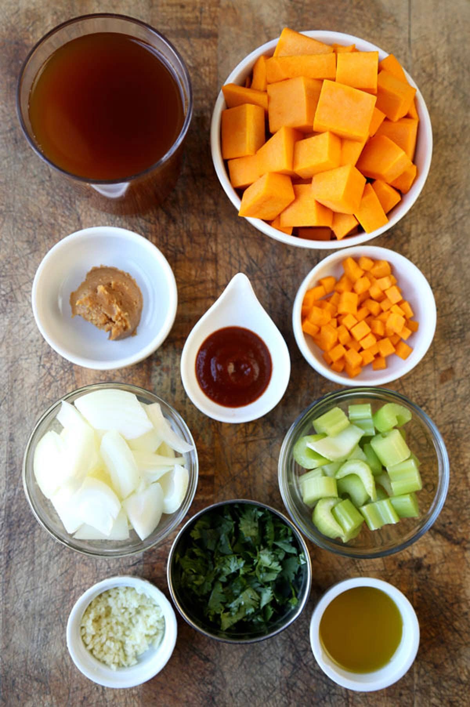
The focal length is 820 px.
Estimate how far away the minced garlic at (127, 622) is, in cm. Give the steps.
Edges: (80, 628), (164, 628)
True span: about 5.4 cm
Span in pixels = 164 - 80 = 84 px
Distance from the camera = focal length * true span / span in pixels = 820 * 5.4 / 84 = 52.7 cm
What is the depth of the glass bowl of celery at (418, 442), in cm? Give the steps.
Edges: (277, 473), (450, 473)
True span: about 10.7 cm
Span in pixels = 450 - 277 = 173 px
Distance from the camera = focal length * true span / span in pixels = 820 * 10.7 / 173 = 50.7 cm
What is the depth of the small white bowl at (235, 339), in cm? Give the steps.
Edges: (238, 273), (238, 423)
True span: about 9.6 cm
Span in pixels = 423 - 273 = 150 px
Distance from the camera = focal length * true span / span in pixels = 820 * 9.6 / 150 = 52.5 cm
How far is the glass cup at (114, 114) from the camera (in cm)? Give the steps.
Edges: (108, 13), (109, 213)
True span: about 11.6 cm
Span in pixels = sqrt((109 - 108)^2 + (213 - 13)^2) = 200 px
Distance from the camera = focal length * true span / span in pixels = 820 * 11.6 / 200 = 47.6 cm
